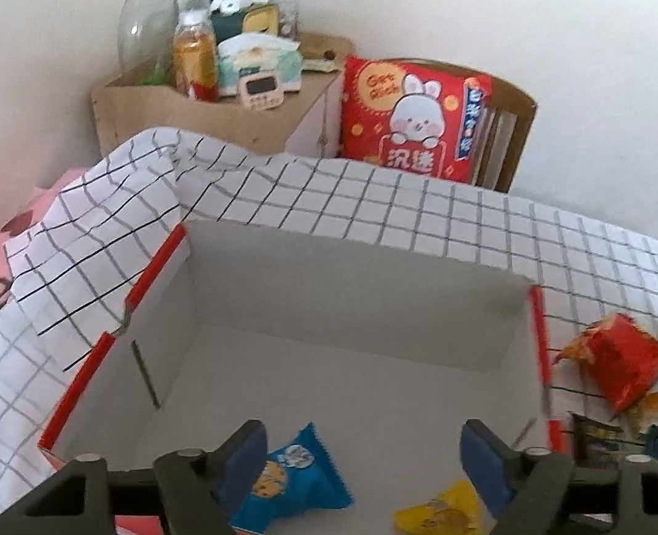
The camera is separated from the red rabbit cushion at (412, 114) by 40 inches.
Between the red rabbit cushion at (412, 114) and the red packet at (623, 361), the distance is 32 inches.
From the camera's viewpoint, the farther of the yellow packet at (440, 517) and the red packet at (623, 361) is the red packet.
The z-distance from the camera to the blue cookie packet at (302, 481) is 10 inches.
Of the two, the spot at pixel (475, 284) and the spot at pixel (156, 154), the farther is the spot at pixel (156, 154).
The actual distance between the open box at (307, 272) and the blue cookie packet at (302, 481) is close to 6 inches.
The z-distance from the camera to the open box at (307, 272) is 14 inches.
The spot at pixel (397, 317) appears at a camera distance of 14 inches.
